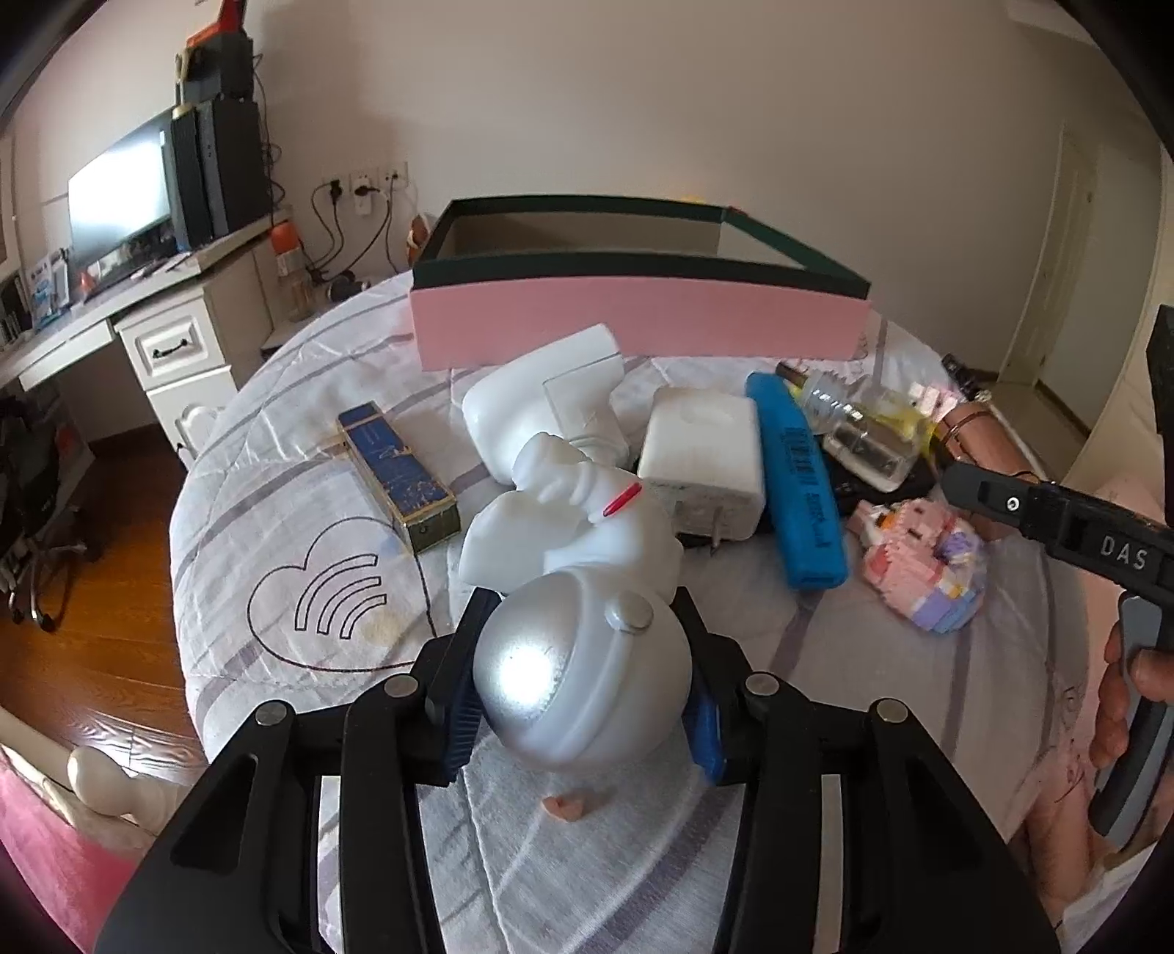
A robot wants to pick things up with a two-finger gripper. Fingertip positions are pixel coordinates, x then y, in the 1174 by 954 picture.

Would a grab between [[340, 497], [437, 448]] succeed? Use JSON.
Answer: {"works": true}

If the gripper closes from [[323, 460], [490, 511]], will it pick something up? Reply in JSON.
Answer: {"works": false, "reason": "slips"}

